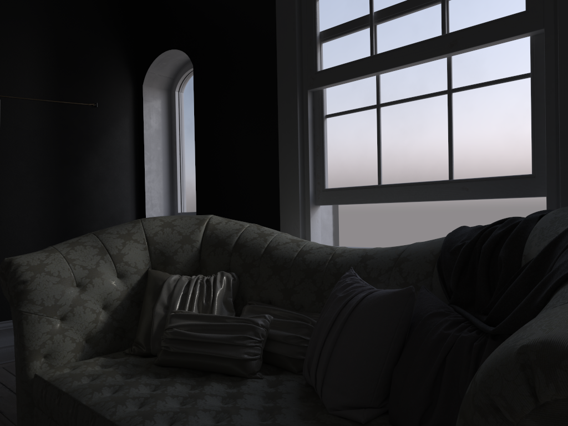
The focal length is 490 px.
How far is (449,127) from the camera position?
2.49 meters

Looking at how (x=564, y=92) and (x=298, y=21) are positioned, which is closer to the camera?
(x=564, y=92)

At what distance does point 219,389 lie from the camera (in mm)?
1905

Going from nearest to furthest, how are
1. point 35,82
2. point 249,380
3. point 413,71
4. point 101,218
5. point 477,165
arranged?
point 249,380, point 477,165, point 413,71, point 35,82, point 101,218

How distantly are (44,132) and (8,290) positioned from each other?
2.16 metres

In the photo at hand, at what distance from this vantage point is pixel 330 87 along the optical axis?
3.04 m

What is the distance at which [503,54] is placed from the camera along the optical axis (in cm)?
231

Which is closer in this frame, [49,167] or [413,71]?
[413,71]

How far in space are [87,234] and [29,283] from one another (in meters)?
0.46

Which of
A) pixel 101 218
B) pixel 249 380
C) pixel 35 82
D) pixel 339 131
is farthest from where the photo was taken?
pixel 101 218

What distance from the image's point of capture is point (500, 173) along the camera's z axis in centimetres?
233

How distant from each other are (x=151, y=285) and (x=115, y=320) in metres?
0.26

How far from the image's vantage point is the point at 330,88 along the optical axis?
3043 millimetres

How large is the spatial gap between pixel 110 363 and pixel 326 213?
1.72 metres

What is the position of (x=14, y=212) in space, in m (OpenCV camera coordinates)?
(-2.18, -0.09, 3.97)

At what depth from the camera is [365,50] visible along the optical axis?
9.14 ft

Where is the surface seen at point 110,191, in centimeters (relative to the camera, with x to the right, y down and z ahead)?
(-160, -29, 455)

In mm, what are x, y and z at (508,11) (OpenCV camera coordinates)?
(1020, -961, 2236)

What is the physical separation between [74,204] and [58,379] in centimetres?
249

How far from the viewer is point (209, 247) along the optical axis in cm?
275

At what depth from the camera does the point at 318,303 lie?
7.36 ft

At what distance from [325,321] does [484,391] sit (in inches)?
42.6

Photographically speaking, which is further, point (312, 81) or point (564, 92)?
point (312, 81)
